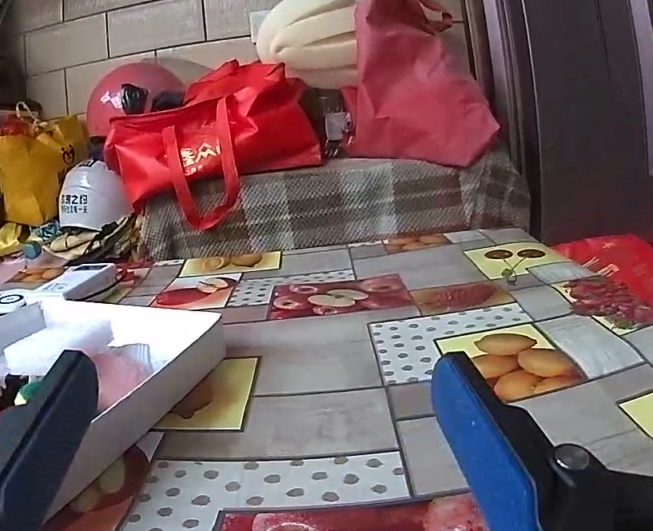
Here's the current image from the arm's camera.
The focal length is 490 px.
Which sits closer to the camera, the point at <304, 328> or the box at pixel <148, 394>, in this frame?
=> The box at pixel <148, 394>, it seems.
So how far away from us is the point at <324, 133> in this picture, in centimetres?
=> Looks like 103.8 cm.
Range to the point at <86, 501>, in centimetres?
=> Close to 24.6 cm.
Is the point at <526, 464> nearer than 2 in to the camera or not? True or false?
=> False
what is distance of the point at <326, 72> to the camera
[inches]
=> 37.2 in, roughly.
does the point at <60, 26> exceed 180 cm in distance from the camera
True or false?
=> False
